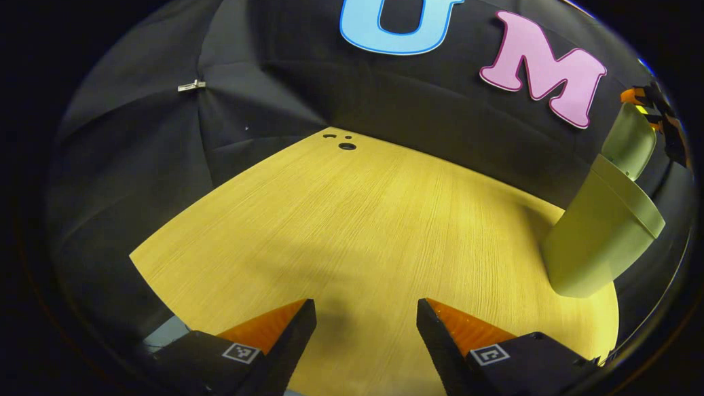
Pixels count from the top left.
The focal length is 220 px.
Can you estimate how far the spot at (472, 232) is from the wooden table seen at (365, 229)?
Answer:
0.229 m.
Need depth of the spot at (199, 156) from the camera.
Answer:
0.595 m.
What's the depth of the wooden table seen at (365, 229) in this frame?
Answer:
0.361 m.
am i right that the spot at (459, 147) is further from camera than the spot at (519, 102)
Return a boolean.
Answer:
True
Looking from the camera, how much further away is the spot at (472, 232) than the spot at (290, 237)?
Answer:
0.074 m.
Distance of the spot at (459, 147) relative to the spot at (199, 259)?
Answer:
0.698 m.
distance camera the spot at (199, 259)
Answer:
0.248 m.
